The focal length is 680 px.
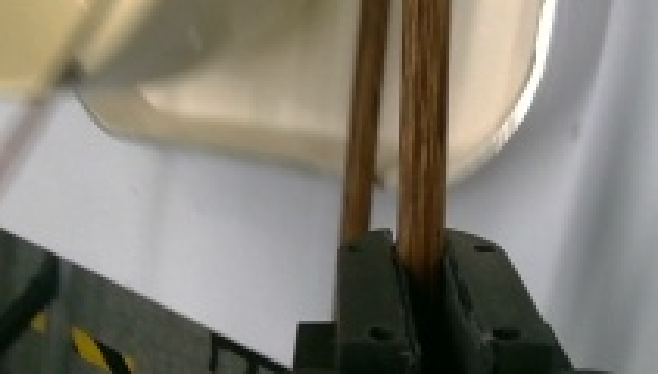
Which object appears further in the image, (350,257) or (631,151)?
(631,151)

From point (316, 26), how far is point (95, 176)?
0.348 feet

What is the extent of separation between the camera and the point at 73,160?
0.25 metres

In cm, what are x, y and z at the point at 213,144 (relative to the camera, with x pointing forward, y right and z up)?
(18.3, -3.1, 1.1)

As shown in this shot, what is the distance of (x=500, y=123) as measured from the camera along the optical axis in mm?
145

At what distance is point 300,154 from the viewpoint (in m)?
0.17

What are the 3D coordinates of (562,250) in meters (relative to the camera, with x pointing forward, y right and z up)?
(0.142, 0.050, -0.014)

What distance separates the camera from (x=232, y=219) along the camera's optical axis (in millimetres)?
201

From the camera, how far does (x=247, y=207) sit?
197 mm

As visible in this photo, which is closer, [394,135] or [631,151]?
[631,151]

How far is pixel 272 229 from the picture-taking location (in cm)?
19.1

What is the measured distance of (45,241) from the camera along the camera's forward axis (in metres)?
0.26

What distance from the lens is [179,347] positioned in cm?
112.6

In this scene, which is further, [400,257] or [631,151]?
[631,151]

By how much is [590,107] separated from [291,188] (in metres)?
0.08

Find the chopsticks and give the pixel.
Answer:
(406, 63)

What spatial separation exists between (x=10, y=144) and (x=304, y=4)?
15.3 cm

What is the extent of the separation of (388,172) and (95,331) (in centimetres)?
121.4
